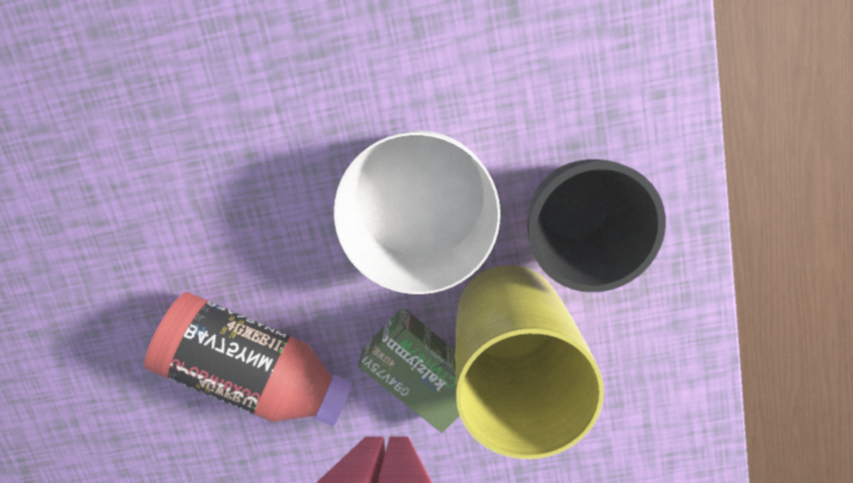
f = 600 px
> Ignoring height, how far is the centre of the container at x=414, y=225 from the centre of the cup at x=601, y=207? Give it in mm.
roughly 96mm
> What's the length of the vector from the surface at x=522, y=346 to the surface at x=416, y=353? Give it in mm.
roughly 74mm
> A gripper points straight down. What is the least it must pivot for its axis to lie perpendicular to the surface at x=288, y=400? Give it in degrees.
roughly 30°
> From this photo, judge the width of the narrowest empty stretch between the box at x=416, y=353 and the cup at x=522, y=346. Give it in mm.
roughly 8mm
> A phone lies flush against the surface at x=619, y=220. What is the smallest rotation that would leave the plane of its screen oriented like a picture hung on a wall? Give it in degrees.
roughly 16°
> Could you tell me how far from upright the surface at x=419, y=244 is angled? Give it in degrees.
roughly 90°
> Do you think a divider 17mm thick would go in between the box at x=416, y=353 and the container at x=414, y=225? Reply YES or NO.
YES
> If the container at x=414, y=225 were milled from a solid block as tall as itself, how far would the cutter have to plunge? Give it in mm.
roughly 51mm
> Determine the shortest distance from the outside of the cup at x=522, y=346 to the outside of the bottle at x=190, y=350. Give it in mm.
roughly 74mm
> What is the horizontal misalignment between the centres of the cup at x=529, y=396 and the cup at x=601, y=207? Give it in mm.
roughly 83mm
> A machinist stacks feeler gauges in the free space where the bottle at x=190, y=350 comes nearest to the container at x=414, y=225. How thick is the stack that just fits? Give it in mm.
roughly 75mm
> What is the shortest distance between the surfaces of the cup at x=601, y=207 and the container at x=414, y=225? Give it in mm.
roughly 16mm
